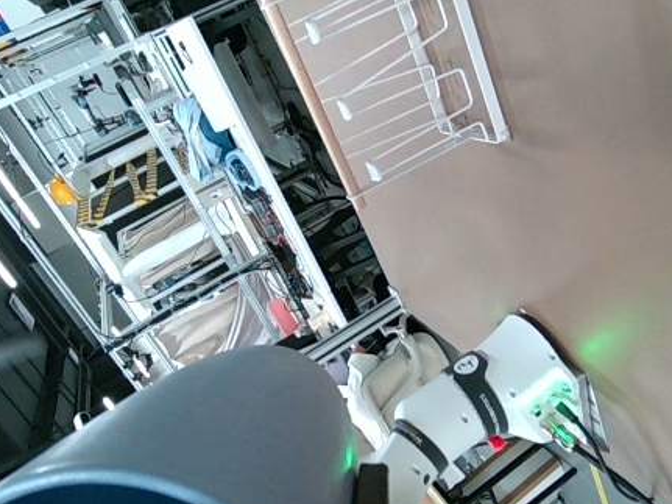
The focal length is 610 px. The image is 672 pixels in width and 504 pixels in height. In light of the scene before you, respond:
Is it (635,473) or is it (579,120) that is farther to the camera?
(635,473)

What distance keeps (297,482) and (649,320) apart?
1.987 ft

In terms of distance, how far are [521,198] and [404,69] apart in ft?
0.818

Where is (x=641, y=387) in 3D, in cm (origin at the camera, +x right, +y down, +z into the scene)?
(37.4, 16.6, 69.8)

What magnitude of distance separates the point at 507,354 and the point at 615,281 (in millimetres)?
290

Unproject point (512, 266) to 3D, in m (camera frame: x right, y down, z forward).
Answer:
(0.258, 0.021, 0.864)

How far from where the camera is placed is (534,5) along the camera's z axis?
1.781ft

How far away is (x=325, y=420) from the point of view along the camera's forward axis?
0.148 m

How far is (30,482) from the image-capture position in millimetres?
106

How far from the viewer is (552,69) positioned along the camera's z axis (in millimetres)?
560

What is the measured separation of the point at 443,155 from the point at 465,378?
0.335m

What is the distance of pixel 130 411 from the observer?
0.420 ft

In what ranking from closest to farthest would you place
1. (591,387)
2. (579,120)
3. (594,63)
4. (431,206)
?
(594,63) → (579,120) → (591,387) → (431,206)

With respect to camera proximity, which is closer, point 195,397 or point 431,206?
point 195,397

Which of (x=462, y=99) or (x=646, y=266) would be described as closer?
(x=646, y=266)

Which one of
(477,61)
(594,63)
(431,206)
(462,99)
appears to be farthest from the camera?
(431,206)

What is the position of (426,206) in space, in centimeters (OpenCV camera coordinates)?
(16.4, -8.0, 107.7)

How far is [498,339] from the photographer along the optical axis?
918mm

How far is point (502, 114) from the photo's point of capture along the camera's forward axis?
683 mm

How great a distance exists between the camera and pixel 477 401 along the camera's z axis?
0.867 m

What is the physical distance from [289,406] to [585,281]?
0.637 metres

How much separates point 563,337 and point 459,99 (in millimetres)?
365

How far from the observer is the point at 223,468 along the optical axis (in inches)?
4.37
